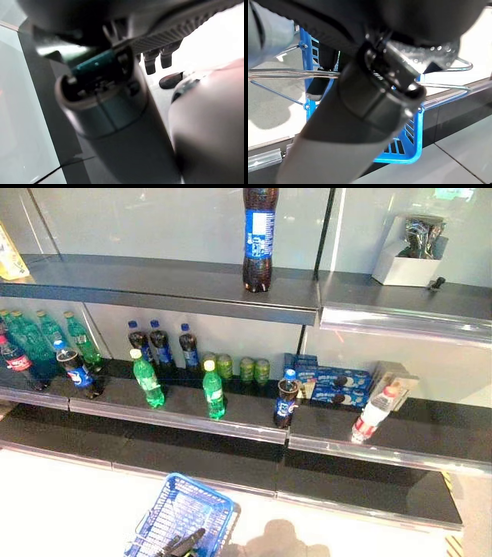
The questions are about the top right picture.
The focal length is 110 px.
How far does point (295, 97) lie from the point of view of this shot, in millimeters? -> 502 mm
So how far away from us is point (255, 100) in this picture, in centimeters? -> 45.0 cm
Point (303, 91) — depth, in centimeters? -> 50.3 cm
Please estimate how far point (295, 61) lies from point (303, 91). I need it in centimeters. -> 12.6 cm
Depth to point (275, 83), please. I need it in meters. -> 0.456 m
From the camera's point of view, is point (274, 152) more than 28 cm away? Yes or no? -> Yes
